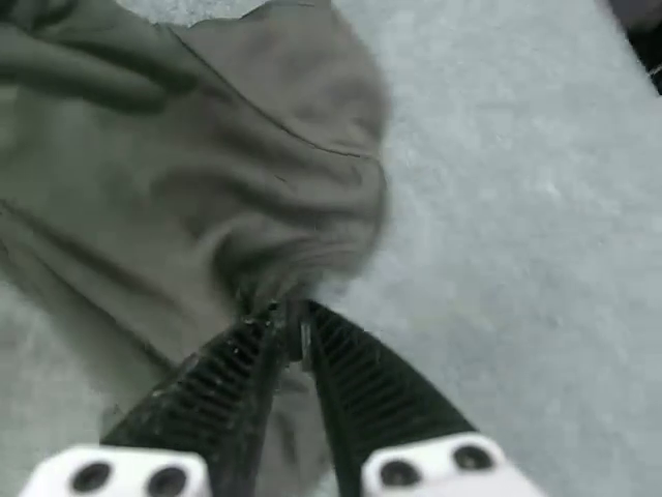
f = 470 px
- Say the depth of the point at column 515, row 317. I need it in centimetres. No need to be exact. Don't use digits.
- Thirty centimetres
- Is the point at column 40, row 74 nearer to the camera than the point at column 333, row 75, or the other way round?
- The point at column 40, row 74
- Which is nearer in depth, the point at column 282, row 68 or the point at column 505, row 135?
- The point at column 282, row 68
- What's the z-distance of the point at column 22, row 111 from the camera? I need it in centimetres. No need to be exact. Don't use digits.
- Twenty-one centimetres
